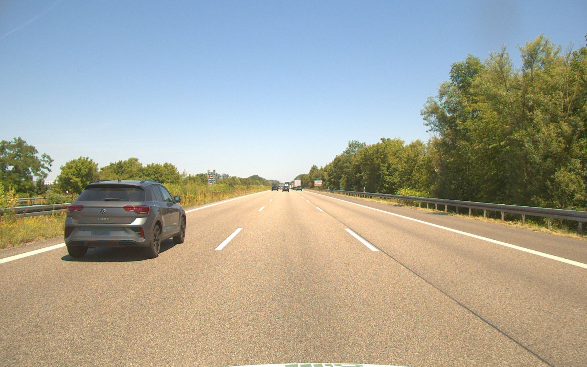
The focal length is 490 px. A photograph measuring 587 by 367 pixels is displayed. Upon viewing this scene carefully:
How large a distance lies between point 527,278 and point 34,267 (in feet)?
26.3

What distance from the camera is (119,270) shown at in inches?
314

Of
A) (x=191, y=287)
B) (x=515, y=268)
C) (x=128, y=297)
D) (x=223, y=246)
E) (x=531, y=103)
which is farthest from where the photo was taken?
(x=531, y=103)

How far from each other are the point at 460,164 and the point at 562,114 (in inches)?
315

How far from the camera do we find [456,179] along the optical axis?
115 ft

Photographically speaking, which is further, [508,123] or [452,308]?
[508,123]

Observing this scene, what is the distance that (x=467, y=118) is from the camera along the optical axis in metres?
34.9

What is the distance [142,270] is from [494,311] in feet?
19.6

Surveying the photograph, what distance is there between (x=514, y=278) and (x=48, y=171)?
214ft

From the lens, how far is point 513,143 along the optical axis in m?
27.5

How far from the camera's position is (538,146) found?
25704 millimetres

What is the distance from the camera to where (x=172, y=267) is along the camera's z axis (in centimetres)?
927

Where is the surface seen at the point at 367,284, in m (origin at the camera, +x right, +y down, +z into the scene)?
(1.09, 1.58, 7.85)

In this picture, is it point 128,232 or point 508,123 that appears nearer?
point 128,232

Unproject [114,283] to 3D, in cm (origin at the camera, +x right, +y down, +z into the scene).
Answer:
(-287, 153, 770)

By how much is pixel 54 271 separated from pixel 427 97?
3290cm

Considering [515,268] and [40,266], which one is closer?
[40,266]

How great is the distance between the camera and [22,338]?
4960mm

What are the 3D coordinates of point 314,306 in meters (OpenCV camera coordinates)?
(0.20, 1.53, 6.27)

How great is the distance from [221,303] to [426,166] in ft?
160

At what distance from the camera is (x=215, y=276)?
329 inches

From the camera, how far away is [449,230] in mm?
17869

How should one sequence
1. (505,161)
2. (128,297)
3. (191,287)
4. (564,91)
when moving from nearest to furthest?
(128,297), (191,287), (564,91), (505,161)
